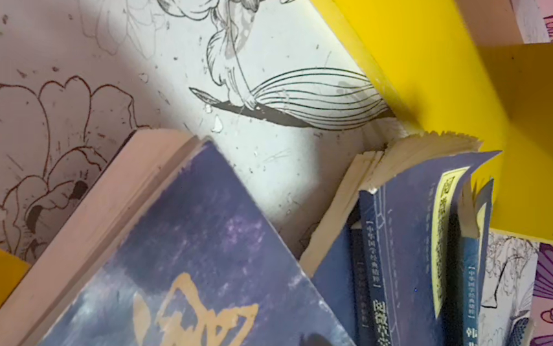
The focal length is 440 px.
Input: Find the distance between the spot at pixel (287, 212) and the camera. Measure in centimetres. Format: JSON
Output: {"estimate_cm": 25.7}
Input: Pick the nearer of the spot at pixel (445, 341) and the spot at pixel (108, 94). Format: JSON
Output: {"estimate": "spot at pixel (108, 94)"}
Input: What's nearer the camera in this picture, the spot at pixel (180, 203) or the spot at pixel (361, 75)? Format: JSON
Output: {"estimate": "spot at pixel (180, 203)"}
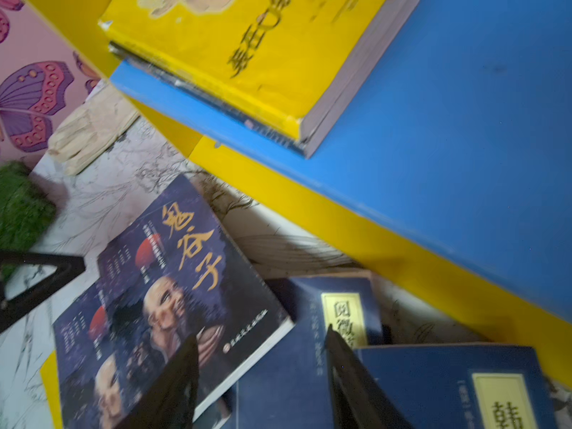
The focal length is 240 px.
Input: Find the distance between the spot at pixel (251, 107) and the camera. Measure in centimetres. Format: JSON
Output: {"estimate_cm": 12.6}
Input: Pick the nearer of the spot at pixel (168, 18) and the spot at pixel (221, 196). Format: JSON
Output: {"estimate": "spot at pixel (168, 18)"}
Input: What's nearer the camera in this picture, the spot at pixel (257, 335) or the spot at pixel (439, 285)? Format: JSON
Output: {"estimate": "spot at pixel (257, 335)"}
